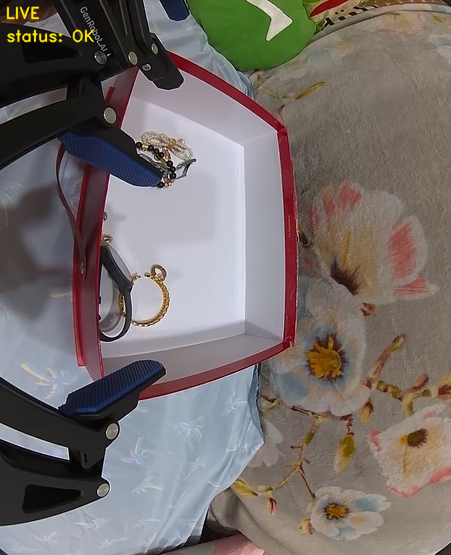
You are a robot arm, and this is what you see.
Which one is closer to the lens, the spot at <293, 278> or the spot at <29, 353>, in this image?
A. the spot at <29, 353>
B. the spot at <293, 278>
A

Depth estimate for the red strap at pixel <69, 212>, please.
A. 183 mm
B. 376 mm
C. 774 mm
A

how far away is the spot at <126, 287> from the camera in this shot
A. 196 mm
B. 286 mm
A

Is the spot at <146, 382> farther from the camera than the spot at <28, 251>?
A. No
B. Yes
A

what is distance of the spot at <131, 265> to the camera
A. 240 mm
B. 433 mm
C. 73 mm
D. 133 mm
A

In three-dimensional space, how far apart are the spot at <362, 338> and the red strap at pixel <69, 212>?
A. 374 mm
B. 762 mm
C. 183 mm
A

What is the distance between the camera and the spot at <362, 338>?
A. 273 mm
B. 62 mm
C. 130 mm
A

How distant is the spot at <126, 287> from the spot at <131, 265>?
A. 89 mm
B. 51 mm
B

